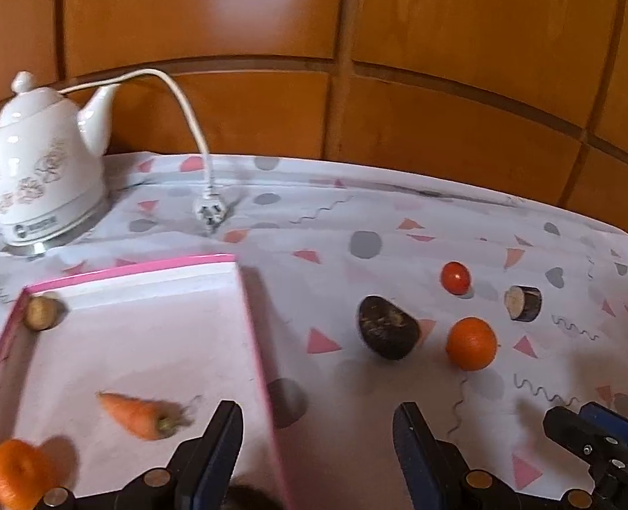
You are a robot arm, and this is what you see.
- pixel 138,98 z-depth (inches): 16
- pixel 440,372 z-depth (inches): 9
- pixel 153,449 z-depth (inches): 6
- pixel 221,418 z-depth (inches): 4
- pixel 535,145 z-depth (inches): 17
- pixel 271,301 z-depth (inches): 11
